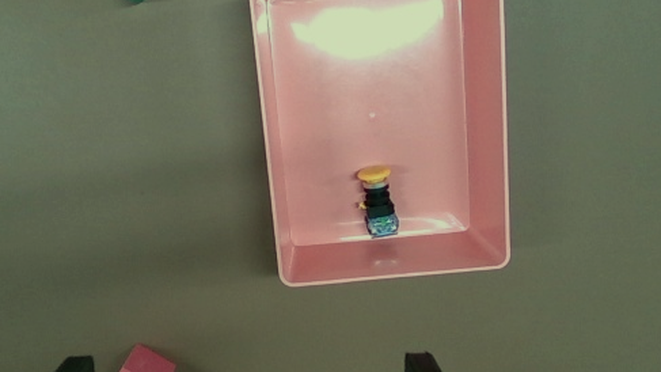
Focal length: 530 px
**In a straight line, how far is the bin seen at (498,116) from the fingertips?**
0.443 m

